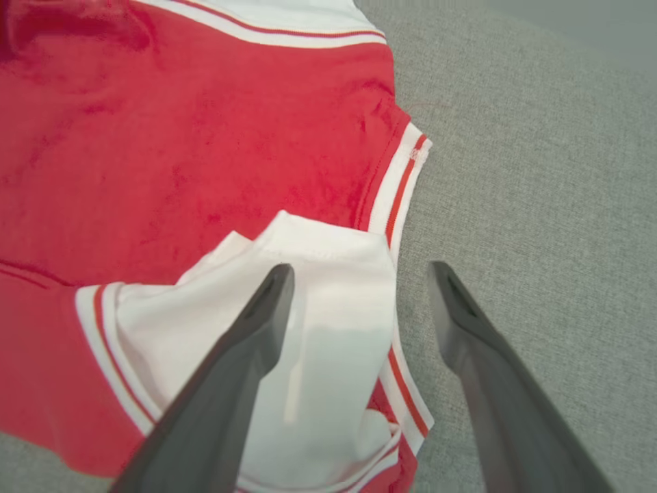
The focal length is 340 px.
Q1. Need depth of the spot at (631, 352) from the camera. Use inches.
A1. 6.6 in

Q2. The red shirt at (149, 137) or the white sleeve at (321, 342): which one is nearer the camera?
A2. the white sleeve

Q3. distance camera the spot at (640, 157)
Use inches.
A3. 8.0 in

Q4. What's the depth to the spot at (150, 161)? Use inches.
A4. 6.9 in

